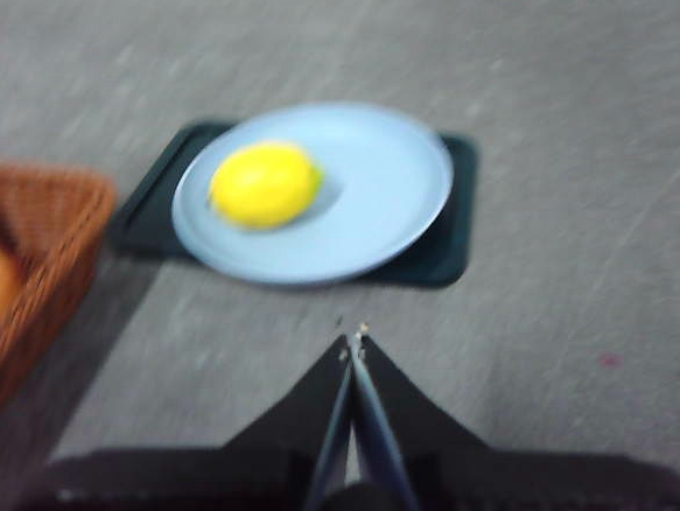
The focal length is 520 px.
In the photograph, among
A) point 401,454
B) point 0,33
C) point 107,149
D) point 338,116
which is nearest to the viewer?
point 401,454

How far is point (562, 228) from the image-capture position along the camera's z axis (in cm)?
37.1

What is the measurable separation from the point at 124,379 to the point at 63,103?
38.2 cm

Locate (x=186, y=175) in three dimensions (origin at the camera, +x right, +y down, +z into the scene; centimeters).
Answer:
(-11.7, -6.1, 40.3)

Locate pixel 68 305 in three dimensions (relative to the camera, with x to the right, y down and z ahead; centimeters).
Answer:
(-17.7, 3.2, 35.0)

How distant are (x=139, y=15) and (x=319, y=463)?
0.78m

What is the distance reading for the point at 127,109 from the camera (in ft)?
1.80

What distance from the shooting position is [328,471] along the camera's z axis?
0.297 ft

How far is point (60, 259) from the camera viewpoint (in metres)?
0.31

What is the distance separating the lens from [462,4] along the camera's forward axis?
25.45 inches

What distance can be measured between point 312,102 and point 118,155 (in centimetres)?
19.0

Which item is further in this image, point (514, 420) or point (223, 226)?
point (223, 226)

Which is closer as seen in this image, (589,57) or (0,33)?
(589,57)

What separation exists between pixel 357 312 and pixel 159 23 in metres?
0.55

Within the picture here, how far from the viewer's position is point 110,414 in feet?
1.01

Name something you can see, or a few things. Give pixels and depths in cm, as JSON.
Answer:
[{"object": "lemon", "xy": [260, 184], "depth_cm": 35.0}, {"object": "plate", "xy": [380, 191], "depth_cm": 40.0}]

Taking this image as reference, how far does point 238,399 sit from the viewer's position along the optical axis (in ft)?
1.00

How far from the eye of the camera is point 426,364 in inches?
12.18
